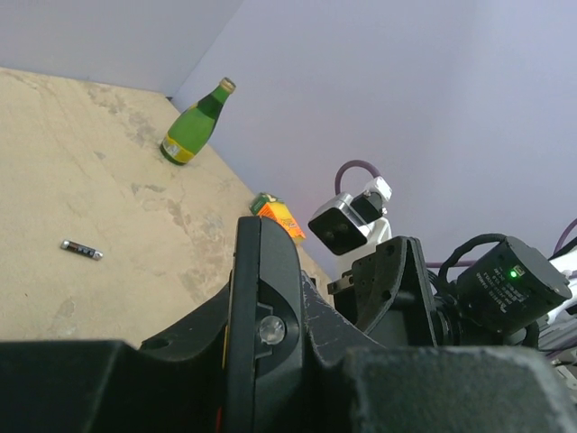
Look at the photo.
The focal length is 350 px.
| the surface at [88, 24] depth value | 0.561 m |
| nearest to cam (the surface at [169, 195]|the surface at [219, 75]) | The surface at [169, 195] |
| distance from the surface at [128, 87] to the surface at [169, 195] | 0.318 m |
